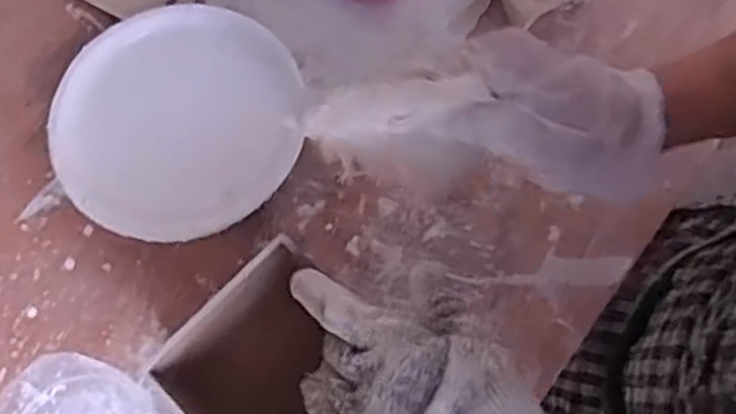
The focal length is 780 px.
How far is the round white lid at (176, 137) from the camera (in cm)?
53.9
